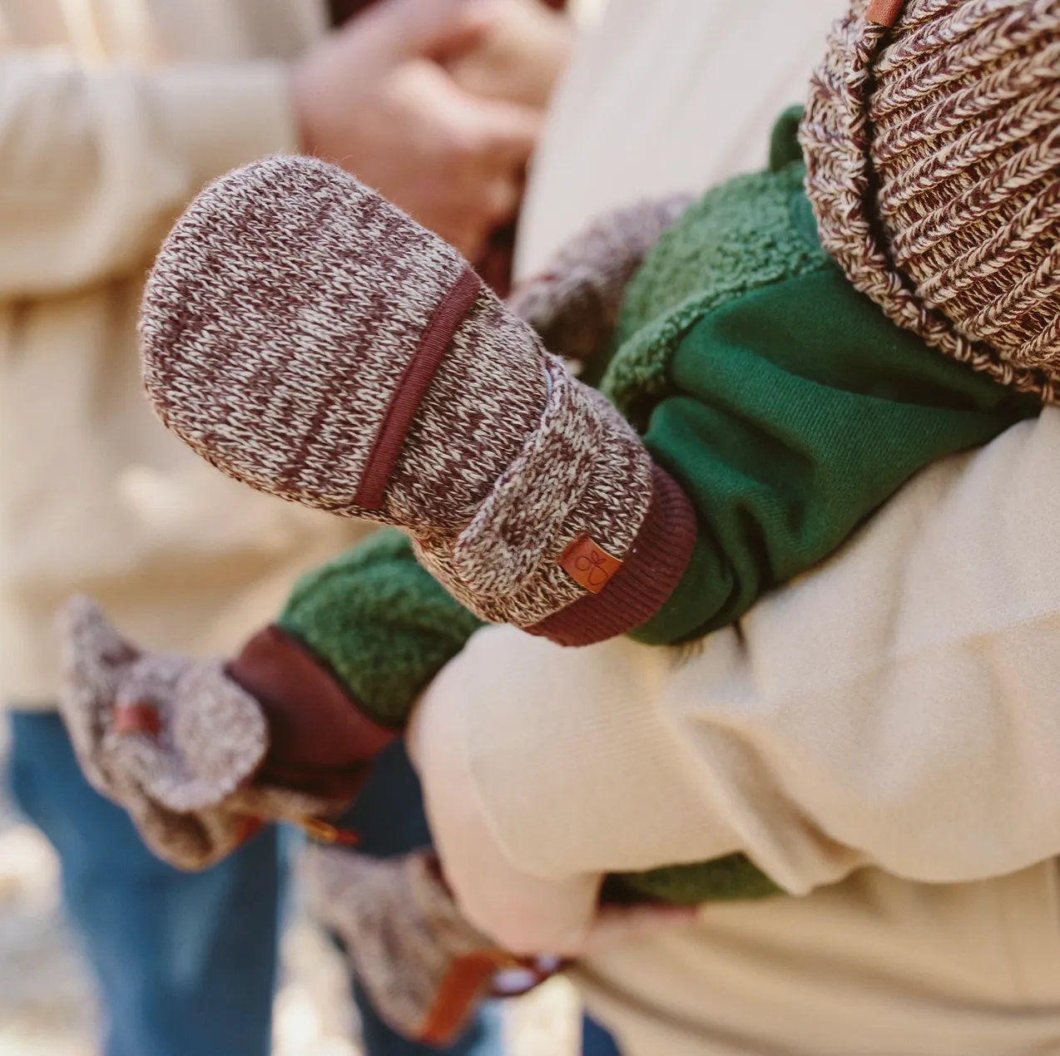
how long is the thing, the knit mitten near (404,403)
A) 13.6 cm B) 6.8 cm C) 9.6 cm
A) 13.6 cm
Could a parallel gripper set to 4.2 cm close around the knit mitten near (404,403)?
A) Yes B) No
B) No
What gripper opening do I need for the maroon trim on mitten near (414,389)? Answer in centimeters.
0.7 cm
Between the maroon trim on mitten near (414,389) and the baby bootie near (210,738), what's closest to the camera?
A) the baby bootie B) the maroon trim on mitten
B) the maroon trim on mitten
How about the baby bootie near (210,738), does it exceed 20 cm across?
A) No B) Yes
A) No
Could you work out the distance between the maroon trim on mitten near (414,389) and the baby bootie near (210,738)?
A) 17.2 cm B) 10.6 cm
A) 17.2 cm
